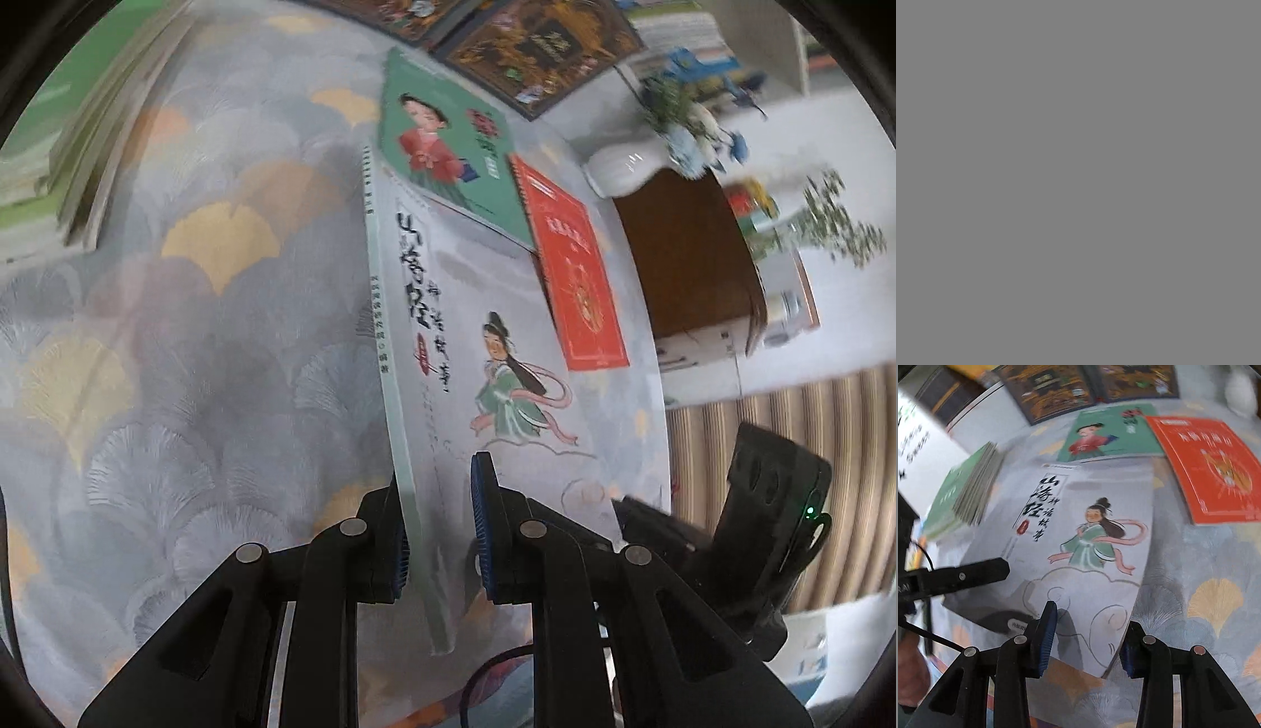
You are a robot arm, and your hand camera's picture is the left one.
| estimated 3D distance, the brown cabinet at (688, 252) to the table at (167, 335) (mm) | 708 |
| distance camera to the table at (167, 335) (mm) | 104 |
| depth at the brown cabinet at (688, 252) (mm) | 487 |
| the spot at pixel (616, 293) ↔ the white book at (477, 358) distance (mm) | 322 |
